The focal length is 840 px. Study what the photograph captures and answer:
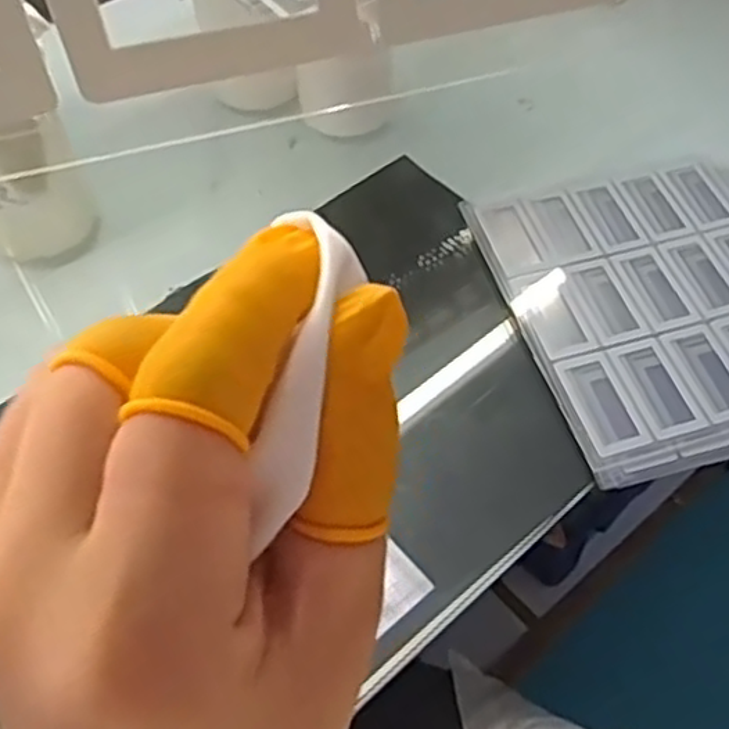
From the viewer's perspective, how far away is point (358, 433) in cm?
15.0

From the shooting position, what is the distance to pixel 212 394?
0.427 feet

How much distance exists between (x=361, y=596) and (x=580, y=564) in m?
1.038

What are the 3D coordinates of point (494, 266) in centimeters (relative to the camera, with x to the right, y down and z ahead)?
(10.4, -7.9, 65.8)

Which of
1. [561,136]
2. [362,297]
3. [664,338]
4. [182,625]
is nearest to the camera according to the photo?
[182,625]

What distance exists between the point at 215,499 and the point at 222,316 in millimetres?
29

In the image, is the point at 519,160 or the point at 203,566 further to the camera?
the point at 519,160

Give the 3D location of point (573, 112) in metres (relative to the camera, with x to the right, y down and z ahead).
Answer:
(0.214, -0.259, 0.829)

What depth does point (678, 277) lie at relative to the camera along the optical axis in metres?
0.645

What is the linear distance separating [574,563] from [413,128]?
2.075 ft

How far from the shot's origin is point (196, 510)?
12.7cm

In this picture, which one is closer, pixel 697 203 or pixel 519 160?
pixel 697 203

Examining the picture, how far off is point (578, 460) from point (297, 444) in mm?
446

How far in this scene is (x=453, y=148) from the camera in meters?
0.847

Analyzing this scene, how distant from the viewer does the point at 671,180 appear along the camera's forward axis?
0.706 m

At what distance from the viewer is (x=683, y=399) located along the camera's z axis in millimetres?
580

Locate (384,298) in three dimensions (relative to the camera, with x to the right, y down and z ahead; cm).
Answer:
(0.4, -1.2, 14.8)

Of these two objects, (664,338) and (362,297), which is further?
(664,338)

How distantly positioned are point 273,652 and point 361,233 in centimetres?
80.4

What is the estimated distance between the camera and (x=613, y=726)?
950 mm

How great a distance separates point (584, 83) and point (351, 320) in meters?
0.756

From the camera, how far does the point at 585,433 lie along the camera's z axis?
1.852ft

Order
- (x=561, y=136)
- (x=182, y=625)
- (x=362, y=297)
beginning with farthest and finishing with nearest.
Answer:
(x=561, y=136)
(x=362, y=297)
(x=182, y=625)
